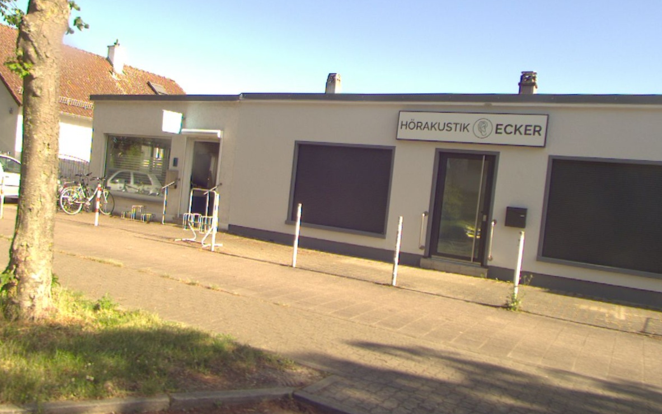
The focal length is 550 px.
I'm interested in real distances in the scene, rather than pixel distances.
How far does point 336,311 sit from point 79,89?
19185 millimetres

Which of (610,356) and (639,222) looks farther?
(639,222)

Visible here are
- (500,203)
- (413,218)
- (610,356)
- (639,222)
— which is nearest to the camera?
(610,356)

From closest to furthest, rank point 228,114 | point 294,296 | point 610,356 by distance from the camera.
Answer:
point 610,356, point 294,296, point 228,114

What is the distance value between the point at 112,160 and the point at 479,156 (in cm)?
1126

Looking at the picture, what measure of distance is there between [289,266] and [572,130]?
5.79 metres

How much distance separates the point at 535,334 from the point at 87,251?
7188 millimetres

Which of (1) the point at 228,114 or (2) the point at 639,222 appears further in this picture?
(1) the point at 228,114

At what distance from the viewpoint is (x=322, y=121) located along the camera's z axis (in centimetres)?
1299

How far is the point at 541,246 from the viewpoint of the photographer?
1065cm

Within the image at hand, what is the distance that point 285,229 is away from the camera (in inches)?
526

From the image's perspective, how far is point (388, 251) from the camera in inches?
477

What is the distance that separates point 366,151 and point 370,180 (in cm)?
64

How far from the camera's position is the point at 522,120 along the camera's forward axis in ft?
35.4

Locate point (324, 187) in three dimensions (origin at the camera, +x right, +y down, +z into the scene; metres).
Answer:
(-0.15, -0.44, 13.05)

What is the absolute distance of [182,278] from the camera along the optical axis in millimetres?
8004

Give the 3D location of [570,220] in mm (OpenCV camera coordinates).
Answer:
(4454, 244, 10502)

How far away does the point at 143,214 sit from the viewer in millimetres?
15739

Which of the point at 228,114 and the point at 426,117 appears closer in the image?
the point at 426,117

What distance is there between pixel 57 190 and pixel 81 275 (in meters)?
3.04

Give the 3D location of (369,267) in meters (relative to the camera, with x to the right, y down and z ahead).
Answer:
(0.76, 1.17, 11.10)

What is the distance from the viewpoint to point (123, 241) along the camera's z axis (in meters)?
11.0

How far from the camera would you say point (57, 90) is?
14.7 ft
